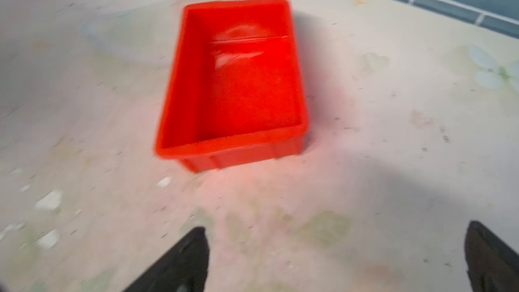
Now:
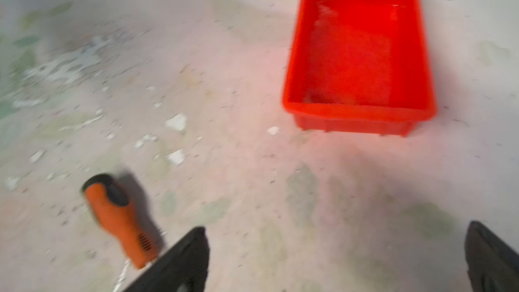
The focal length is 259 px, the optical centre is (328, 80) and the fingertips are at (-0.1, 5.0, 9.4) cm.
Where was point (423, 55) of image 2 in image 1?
[299, 75]
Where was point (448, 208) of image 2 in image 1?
[344, 211]
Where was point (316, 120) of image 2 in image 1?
[199, 159]
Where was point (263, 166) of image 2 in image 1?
[154, 222]
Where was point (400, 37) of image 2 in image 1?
[285, 63]
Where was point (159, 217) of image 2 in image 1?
out of view
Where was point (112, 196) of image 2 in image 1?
out of view
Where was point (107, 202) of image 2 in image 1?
out of view
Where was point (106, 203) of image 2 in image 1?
out of view
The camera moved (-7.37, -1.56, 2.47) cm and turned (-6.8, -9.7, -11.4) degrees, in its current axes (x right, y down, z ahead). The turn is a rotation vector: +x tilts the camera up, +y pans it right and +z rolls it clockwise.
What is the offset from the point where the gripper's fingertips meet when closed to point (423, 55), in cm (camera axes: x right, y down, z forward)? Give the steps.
Same point in image 1: (299, 75)
Lens distortion: small
Corrected for the turn = (299, 75) rotated by (6.8, 9.7, 11.4) degrees = (347, 43)
Parallax in x = 347 − 423 = -76 px
Pixels from centre = 347 − 328 = 19 px
Depth = (focal length × move right − pixels from centre × move ahead) / parallax = (259 × (-7.37) − 19 × 2.47) / (-76) = (-1908.83 − 46.93) / (-76) = -1955.76 / (-76) = 25.7 cm
Right of the camera ≈ 9.5 cm
Down from the camera ≈ -2.3 cm
Offset = (right, down, depth) − fingertips = (9.5, -2.3, 25.7) − (-0.1, 5.0, 9.4) = (9.6, -7.3, 16.3) cm
Is that point where the fingertips would close? no
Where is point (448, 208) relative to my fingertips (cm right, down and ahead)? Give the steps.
Same point in image 1: (344, 211)
Lens distortion: small
Corrected for the turn = (344, 211) rotated by (6.8, 9.7, 11.4) degrees = (364, 181)
Parallax in x = 364 − 448 = -84 px
Pixels from centre = 364 − 328 = 36 px
Depth = (focal length × move right − pixels from centre × move ahead) / parallax = (259 × (-7.37) − 36 × 2.47) / (-84) = (-1908.83 − 88.92) / (-84) = -1997.75 / (-84) = 23.8 cm
Right of the camera ≈ 11.1 cm
Down from the camera ≈ 11.0 cm
Offset = (right, down, depth) − fingertips = (11.1, 11.0, 23.8) − (-0.1, 5.0, 9.4) = (11.2, 6.0, 14.4) cm
Is that point where the fingertips would close? no
